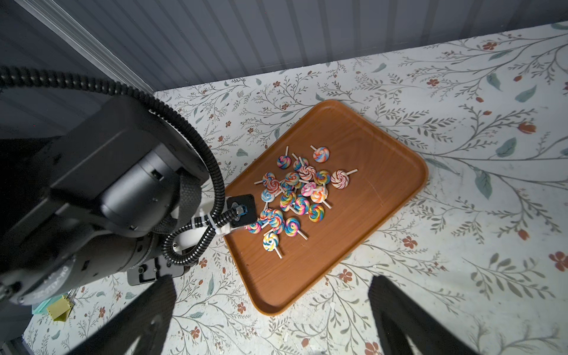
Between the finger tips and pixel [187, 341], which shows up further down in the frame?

In the frame, pixel [187, 341] appears further down.

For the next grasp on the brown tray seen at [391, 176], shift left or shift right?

Easy: right.

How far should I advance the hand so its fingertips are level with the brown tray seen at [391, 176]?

0.194 m forward.

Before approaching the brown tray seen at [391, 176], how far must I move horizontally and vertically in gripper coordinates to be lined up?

It's 0.166 m right and 0.043 m down.

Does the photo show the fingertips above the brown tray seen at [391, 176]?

No.

